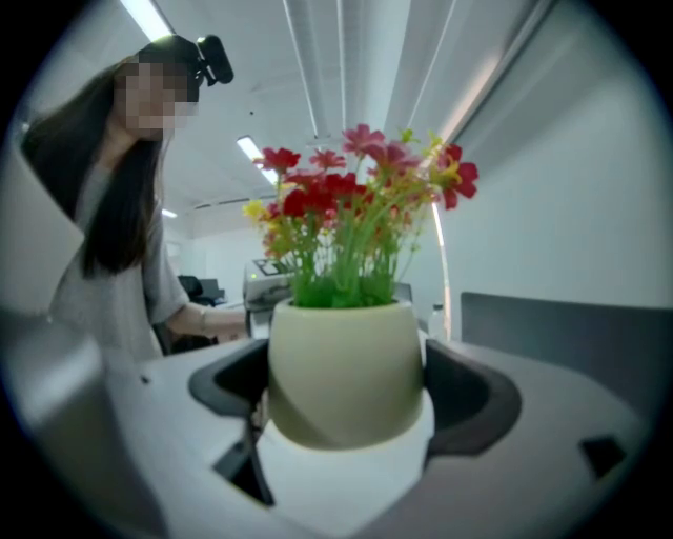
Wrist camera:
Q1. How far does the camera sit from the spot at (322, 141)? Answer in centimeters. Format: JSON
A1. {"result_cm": 84.4}

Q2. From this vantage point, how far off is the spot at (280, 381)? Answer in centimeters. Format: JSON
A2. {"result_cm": 7.9}

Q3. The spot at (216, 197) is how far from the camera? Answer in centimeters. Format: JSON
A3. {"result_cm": 342.4}

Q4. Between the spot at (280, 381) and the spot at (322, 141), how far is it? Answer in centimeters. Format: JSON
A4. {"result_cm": 115.6}

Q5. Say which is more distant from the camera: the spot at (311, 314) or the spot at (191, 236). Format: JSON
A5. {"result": "spot at (191, 236)"}

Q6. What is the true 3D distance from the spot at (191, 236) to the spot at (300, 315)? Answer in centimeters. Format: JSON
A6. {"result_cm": 622.6}

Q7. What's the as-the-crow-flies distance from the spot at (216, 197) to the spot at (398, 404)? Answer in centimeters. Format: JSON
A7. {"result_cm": 509.3}

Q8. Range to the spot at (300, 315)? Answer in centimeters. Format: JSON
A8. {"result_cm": 7.7}

